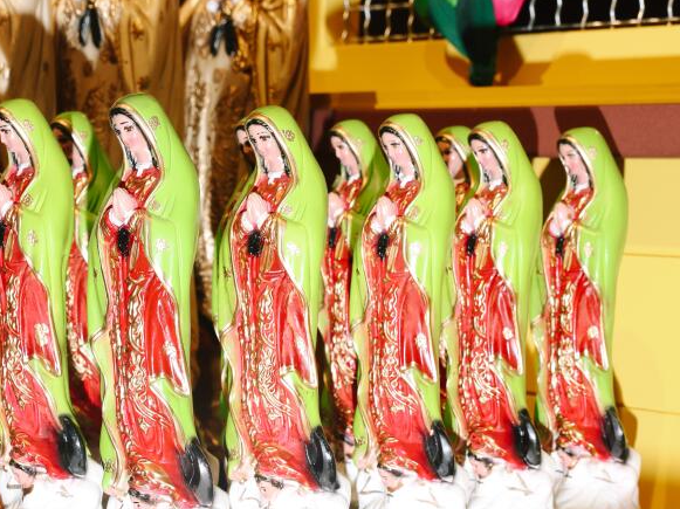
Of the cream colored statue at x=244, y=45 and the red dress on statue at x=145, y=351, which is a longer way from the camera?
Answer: the cream colored statue
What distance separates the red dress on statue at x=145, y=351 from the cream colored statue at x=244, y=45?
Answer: about 0.381 metres
